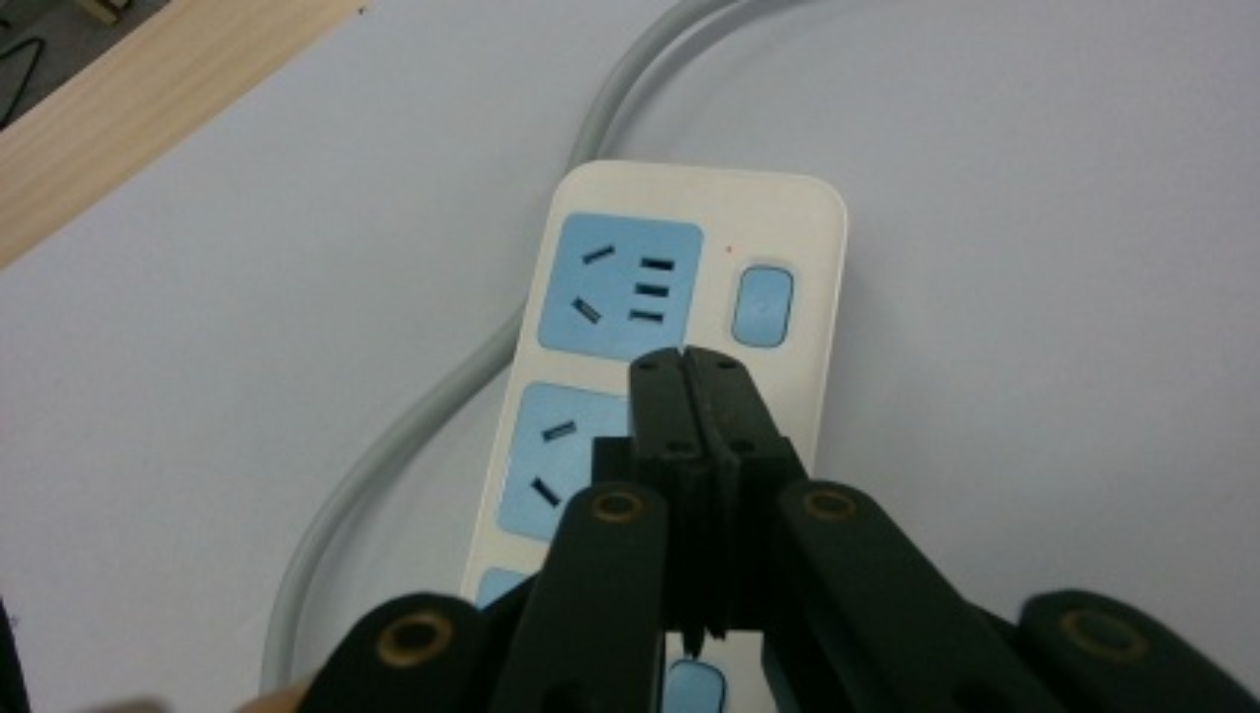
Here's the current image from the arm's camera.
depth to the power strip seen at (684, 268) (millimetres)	147
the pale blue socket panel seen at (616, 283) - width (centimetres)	3
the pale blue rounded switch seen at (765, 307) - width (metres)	0.01
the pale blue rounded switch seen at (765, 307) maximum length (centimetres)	2
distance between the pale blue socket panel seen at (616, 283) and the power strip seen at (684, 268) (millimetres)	16
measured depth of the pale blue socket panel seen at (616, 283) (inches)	6
